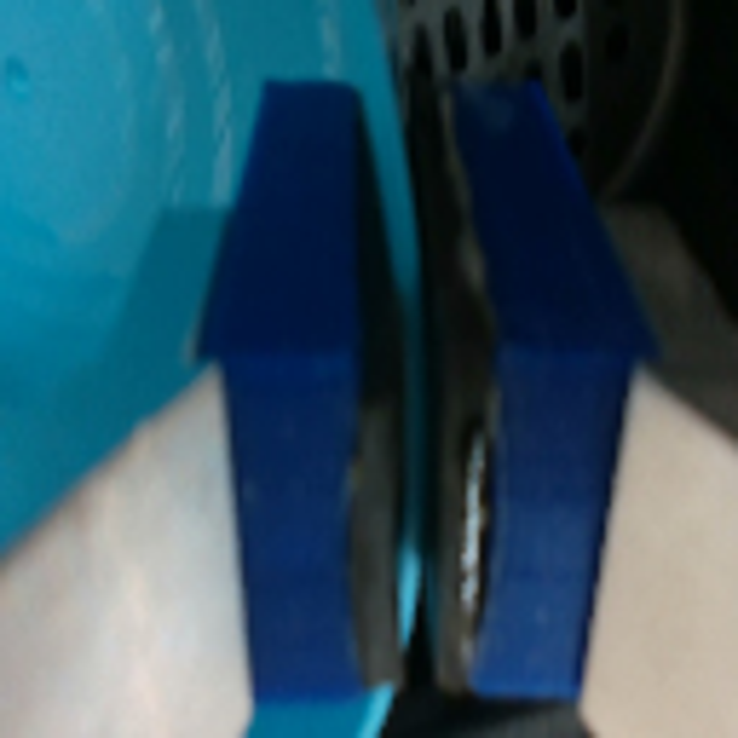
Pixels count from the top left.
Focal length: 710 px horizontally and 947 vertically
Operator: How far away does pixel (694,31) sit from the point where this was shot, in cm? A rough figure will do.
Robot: Approximately 20 centimeters
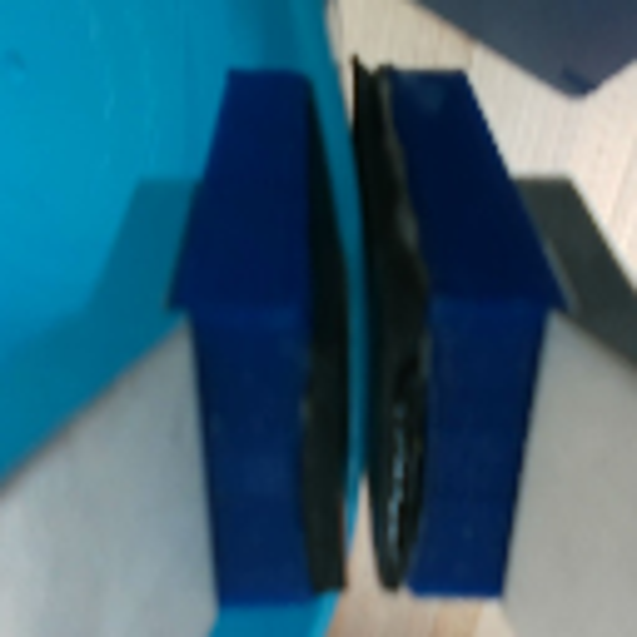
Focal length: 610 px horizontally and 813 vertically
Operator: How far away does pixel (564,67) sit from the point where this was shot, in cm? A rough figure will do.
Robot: Approximately 36 centimeters
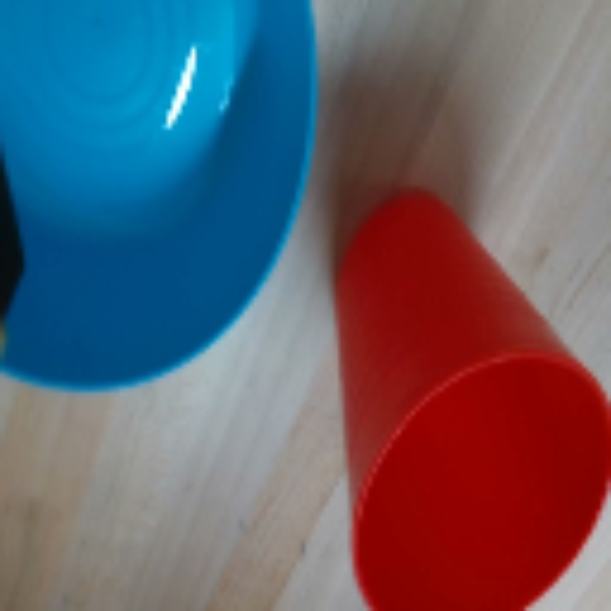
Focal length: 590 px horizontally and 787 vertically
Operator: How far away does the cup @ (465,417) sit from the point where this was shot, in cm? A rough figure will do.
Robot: Approximately 21 centimeters
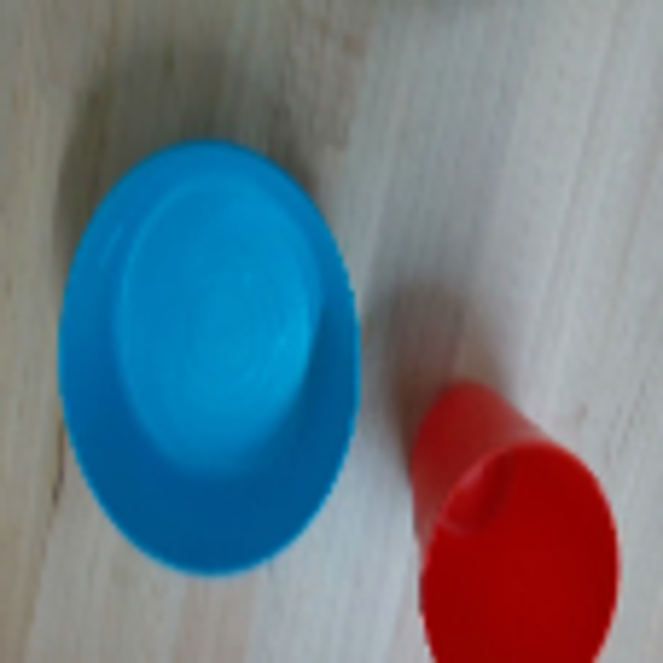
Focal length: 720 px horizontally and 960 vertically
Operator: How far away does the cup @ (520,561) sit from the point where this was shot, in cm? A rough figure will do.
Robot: Approximately 31 centimeters
